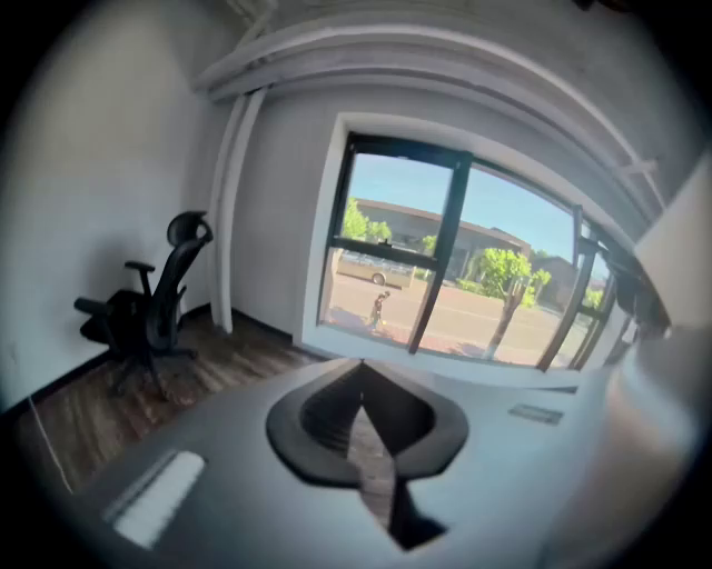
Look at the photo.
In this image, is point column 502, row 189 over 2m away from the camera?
no
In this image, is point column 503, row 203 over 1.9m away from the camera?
no
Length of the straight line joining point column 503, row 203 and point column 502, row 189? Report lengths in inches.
Estimated: 4.1in.
